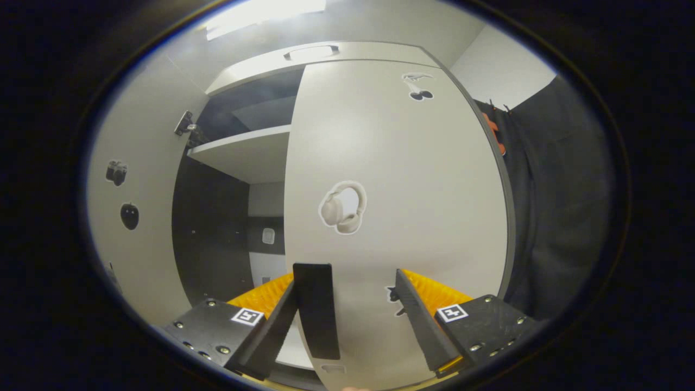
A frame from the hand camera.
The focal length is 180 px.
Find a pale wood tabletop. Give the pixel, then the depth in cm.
There isn't a pale wood tabletop in this view.
